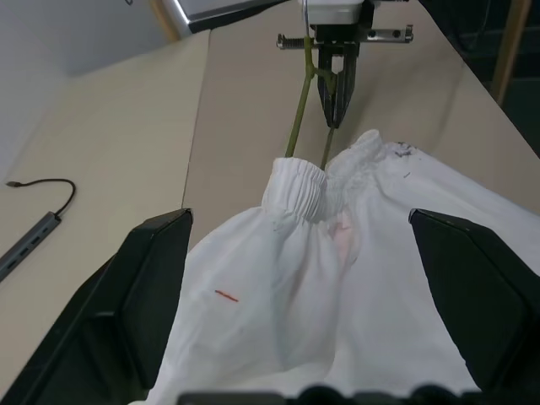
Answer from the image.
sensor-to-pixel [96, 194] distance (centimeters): 49
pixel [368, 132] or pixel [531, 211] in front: pixel [531, 211]
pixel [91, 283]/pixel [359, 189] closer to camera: pixel [91, 283]
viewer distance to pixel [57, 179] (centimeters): 55
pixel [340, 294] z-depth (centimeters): 28
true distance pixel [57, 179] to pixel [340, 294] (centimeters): 51
